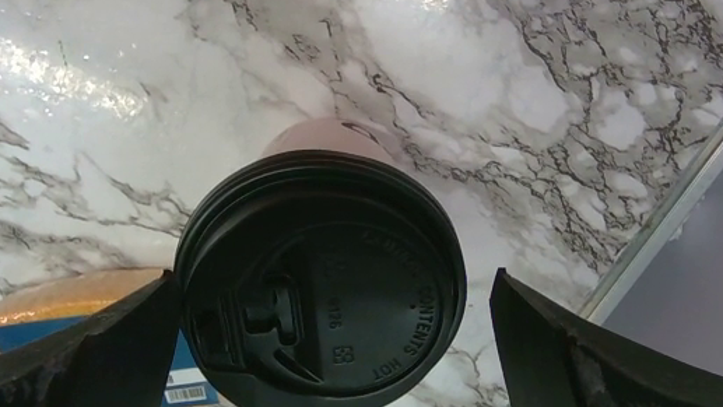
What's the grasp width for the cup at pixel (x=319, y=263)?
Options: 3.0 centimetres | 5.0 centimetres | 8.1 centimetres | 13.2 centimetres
8.1 centimetres
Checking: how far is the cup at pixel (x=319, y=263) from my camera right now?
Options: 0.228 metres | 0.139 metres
0.139 metres
